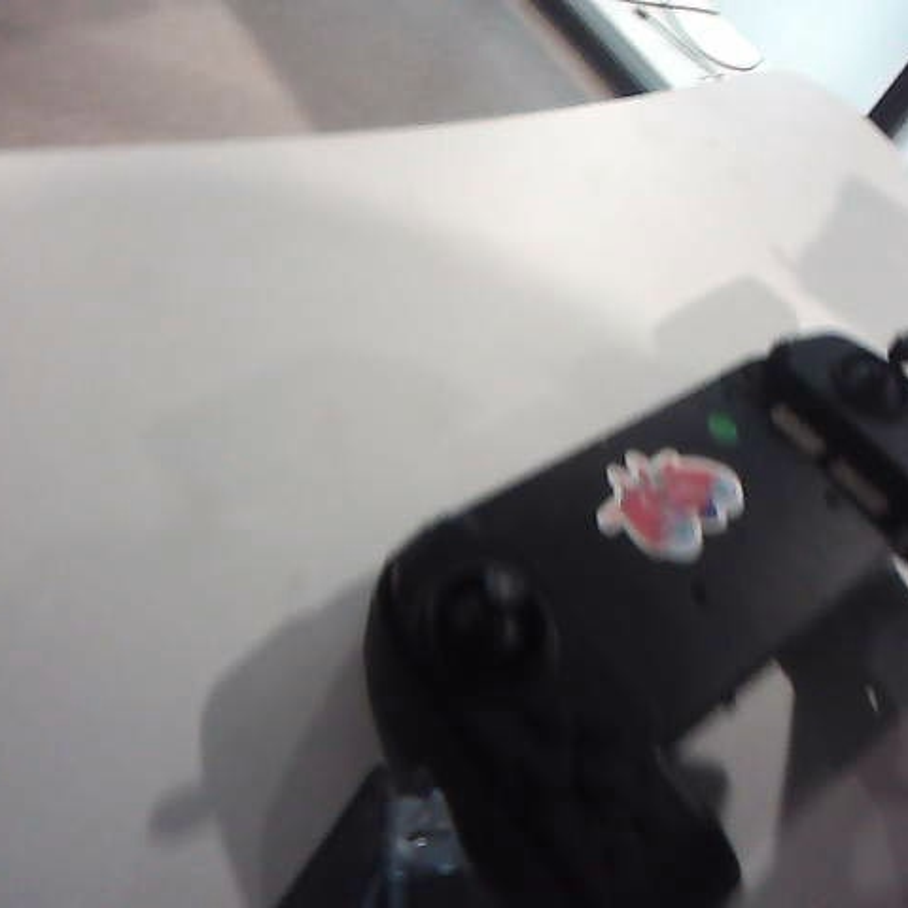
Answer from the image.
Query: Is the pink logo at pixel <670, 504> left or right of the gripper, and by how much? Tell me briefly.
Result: I'd say 64 mm to the right.
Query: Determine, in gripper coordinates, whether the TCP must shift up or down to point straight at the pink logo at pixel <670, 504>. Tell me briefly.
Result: You'd move down.
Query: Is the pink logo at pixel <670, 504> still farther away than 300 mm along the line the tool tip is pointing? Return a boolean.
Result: False
